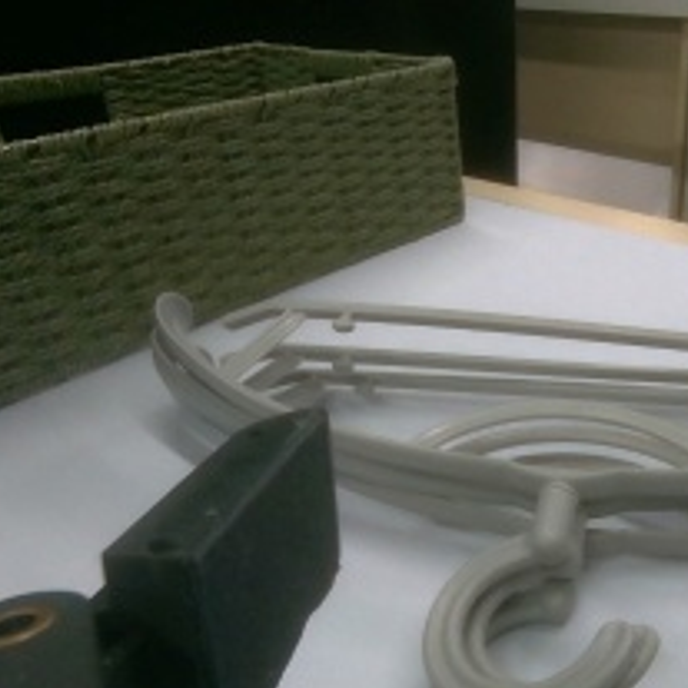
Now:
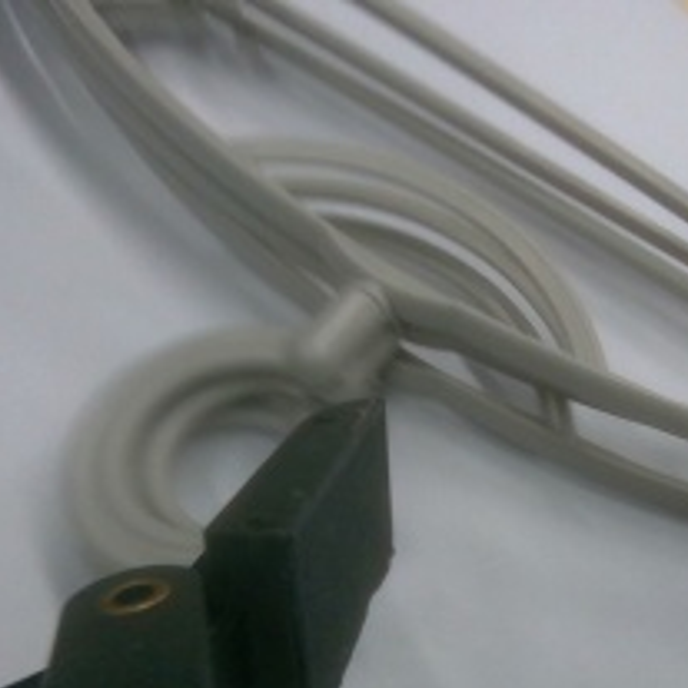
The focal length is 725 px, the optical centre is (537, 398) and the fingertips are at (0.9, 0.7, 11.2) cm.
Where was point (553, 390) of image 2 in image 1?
out of view
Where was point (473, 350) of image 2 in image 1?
[643, 499]
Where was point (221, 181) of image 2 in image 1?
[416, 468]
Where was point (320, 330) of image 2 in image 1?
[543, 524]
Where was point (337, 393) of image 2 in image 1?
[569, 568]
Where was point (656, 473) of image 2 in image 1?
out of view
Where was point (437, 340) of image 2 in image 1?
[613, 506]
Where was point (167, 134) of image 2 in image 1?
[361, 460]
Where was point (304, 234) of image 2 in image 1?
[489, 475]
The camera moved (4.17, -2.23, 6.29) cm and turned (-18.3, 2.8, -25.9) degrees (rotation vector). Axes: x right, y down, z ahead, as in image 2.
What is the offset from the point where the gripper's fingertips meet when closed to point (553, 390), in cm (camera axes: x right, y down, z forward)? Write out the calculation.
Same point in image 1: out of view, so can't triangulate
Depth by eye: about 19.7 cm
Right of the camera = (x - centre x) * depth / focal length = (553 - 537) * 19.7 / 725 = 0.4 cm
Down from the camera = (y - centre y) * depth / focal length = (390 - 398) * 19.7 / 725 = -0.2 cm
Offset = (right, down, depth) - fingertips = (0.4, -0.2, 19.7) - (0.9, 0.7, 11.2) = (-0.5, -0.9, 8.5) cm
If I closed now, would that point be between the fingertips? no
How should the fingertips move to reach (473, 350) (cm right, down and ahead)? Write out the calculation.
Same point in image 1: (643, 499)
Lens distortion: small
Corrected for the turn = (643, 499) rotated by (18.3, -2.8, 25.9) degrees = (605, 302)
Disparity in x = 605 - 473 = 132 px
Pixels from centre = 605 - 537 = 68 px
Depth = (focal length * move right - pixels from centre * move ahead) / disparity = (725 * 4.17 - 68 * 6.29) / 132 = (3023.25 - 427.72) / 132 = 2595.53 / 132 = 19.7 cm
Right of the camera = (x - centre x) * depth / focal length = (473 - 537) * 19.7 / 725 = -1.7 cm
Down from the camera = (y - centre y) * depth / focal length = (350 - 398) * 19.7 / 725 = -1.3 cm
Offset = (right, down, depth) - fingertips = (-1.7, -1.3, 19.7) - (0.9, 0.7, 11.2) = (-2.6, -2.0, 8.5) cm
If I closed now, would that point be between the fingertips? no
